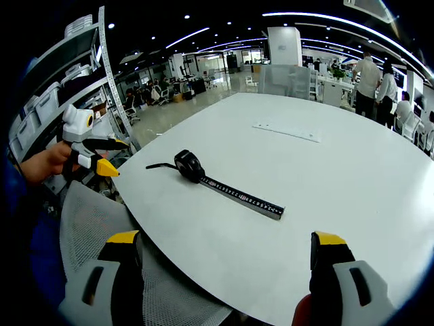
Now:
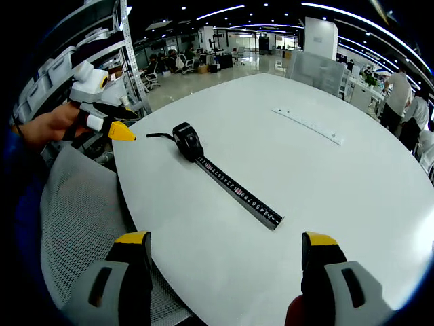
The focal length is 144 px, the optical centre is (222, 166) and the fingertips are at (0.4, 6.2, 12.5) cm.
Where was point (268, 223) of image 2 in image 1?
[273, 215]
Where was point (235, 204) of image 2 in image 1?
[241, 207]
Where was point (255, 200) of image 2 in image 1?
[258, 200]
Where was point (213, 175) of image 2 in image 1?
[218, 189]
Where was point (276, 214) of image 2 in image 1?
[278, 207]
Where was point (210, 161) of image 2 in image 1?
[213, 179]
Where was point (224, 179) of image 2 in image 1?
[228, 191]
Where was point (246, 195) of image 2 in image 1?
[250, 199]
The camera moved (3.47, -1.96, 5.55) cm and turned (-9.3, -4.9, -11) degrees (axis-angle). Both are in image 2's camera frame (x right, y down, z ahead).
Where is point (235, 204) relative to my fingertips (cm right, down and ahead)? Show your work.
Match in image 1: (241, 207)
Lens distortion: too large to triangulate
Depth by eye ≈ 27.4 cm
Right of the camera ≈ 2.6 cm
Down from the camera ≈ 7.4 cm
Offset = (right, down, depth) − fingertips = (2.6, 7.4, 27.4) − (0.4, 6.2, 12.5) = (2.2, 1.2, 14.9) cm
Between the fingers? no
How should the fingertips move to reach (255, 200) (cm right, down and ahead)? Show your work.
Match in image 1: (258, 200)
Lens distortion: too large to triangulate
Depth by eye ≈ 26.0 cm
Right of the camera ≈ 6.1 cm
Down from the camera ≈ 6.3 cm
Offset = (right, down, depth) − fingertips = (6.1, 6.3, 26.0) − (0.4, 6.2, 12.5) = (5.7, 0.1, 13.5) cm
Between the fingers? no
